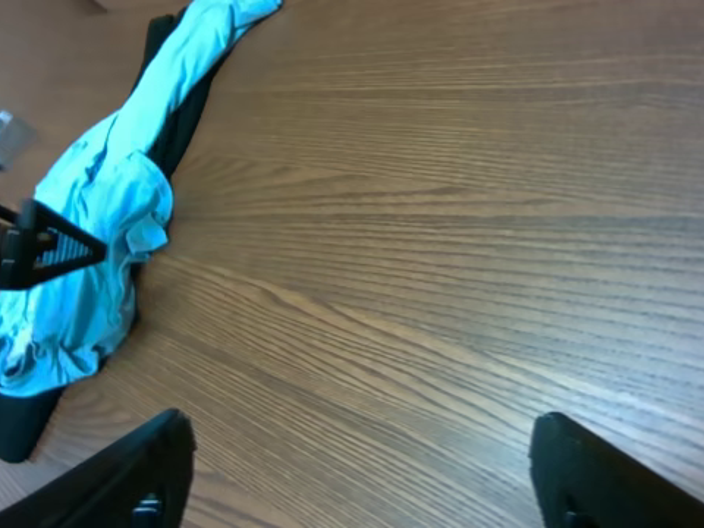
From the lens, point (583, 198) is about 13.1 inches away.
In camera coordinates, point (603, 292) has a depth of 12.0 inches.
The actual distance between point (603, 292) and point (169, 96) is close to 21.1 inches.
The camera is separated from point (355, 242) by 16.3 inches.
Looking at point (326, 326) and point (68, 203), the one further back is point (68, 203).
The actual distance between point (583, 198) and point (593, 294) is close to 2.8 inches.
